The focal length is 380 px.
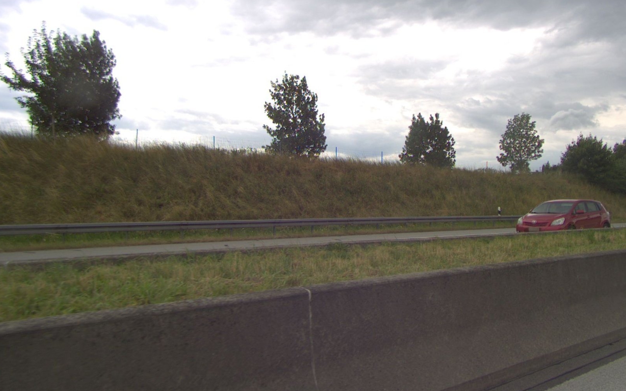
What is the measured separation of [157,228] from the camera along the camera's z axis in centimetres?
1725

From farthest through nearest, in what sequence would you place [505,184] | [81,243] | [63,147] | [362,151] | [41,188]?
1. [505,184]
2. [362,151]
3. [63,147]
4. [41,188]
5. [81,243]

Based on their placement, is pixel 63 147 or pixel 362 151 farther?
pixel 362 151

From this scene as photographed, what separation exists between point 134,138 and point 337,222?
12.9 m

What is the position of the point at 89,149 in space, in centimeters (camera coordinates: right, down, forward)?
(-1231, -245, 2091)

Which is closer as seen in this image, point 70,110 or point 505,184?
point 70,110

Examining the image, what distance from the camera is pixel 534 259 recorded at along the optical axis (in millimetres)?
3870

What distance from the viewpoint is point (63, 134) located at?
2133 cm

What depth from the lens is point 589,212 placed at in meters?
15.8

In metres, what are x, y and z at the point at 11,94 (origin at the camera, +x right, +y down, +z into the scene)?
(-15.37, -4.95, 19.20)

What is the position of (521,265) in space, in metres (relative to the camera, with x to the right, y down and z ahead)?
(2.00, 0.64, 3.73)

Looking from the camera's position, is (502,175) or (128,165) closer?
(128,165)

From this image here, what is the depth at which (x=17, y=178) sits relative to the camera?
17061 millimetres

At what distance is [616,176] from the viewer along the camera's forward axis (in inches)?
1952

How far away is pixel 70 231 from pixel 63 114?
413 inches

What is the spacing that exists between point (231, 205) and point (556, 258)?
17823 mm

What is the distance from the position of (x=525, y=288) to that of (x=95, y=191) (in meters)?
19.4

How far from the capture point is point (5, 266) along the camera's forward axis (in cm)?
830

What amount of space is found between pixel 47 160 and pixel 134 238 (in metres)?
9.24

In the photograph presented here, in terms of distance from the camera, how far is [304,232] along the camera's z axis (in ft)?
56.5

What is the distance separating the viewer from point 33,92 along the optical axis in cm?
1954

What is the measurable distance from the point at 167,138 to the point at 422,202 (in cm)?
1837

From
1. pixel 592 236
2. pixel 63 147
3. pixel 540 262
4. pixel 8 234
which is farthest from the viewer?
pixel 63 147
